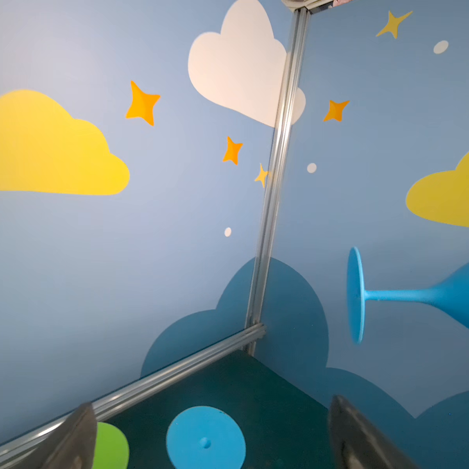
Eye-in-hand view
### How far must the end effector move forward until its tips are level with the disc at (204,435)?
Roughly 3.9 in.

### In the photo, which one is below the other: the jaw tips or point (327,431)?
Point (327,431).

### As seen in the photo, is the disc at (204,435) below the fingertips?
Yes.

